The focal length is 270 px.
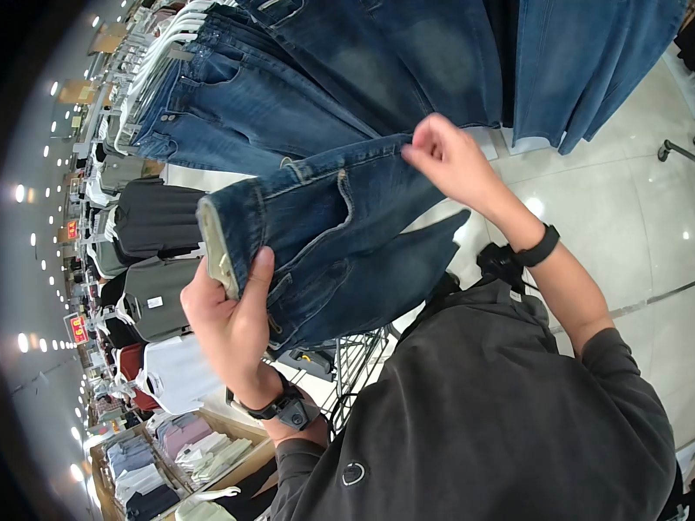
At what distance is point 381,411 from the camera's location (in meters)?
0.29

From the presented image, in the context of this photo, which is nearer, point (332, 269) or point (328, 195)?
point (328, 195)

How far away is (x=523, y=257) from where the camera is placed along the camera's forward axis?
0.26 m

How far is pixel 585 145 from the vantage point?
37.16 inches

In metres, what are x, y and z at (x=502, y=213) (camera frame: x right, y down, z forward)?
(0.162, -0.053, 0.245)

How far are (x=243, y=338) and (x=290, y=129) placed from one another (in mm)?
692

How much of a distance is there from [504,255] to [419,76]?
549 millimetres

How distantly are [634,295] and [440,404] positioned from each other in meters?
1.70

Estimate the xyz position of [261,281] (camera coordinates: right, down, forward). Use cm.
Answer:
(-6.7, 1.6, 19.7)

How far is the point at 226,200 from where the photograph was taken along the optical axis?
142mm

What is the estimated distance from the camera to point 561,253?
234 mm

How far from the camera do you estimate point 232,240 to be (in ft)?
0.51

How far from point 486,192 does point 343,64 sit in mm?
513

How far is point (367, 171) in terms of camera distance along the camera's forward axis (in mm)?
247

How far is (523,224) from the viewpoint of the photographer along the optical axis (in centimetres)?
24.1

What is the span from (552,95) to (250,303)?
916 mm

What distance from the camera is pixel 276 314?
0.783ft

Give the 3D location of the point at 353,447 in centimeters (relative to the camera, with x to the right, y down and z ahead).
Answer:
(-0.3, 20.6, 24.3)

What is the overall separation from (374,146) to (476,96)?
610 millimetres
